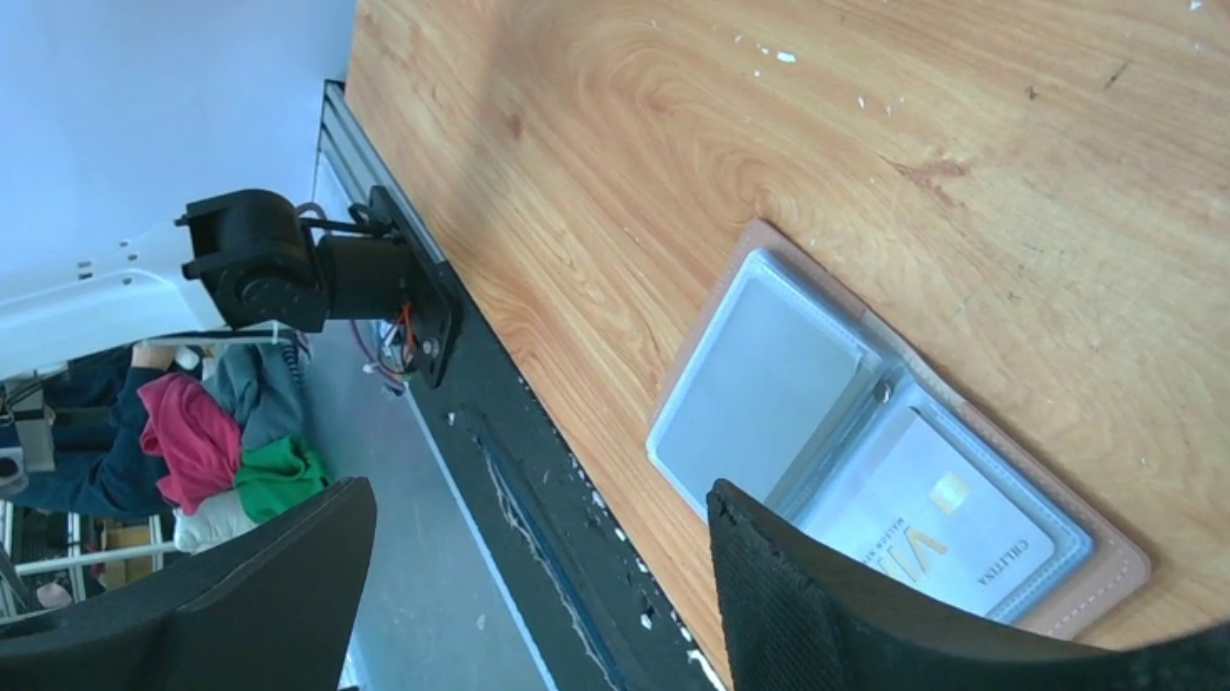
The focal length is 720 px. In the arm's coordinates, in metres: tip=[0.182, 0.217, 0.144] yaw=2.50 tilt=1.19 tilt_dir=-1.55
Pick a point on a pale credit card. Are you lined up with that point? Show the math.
Pale credit card: at (911, 511)
Spot straight below the gripper: (884, 452)
Offset right in the picture: about 0.010 m
Offset up in the picture: about -0.016 m
Picture right, in the arm's axes = (cos(yaw), sin(yaw)) = (cos(2.50), sin(2.50)) = (-0.801, 0.598)
Picture up, in the arm's axes = (-sin(yaw), cos(yaw)) = (-0.598, -0.801)
Move = offset right * picture right + offset up * picture up = 0.010 * (-0.801, 0.598) + (-0.016) * (-0.598, -0.801) = (0.002, 0.019) m
Target = tip + move = (0.182, 0.217) + (0.002, 0.019) = (0.184, 0.236) m
Distance to move = sqrt(0.002^2 + 0.019^2) = 0.019 m
Lined up (within 0.02 m)? 0.019 < 0.02, so yes
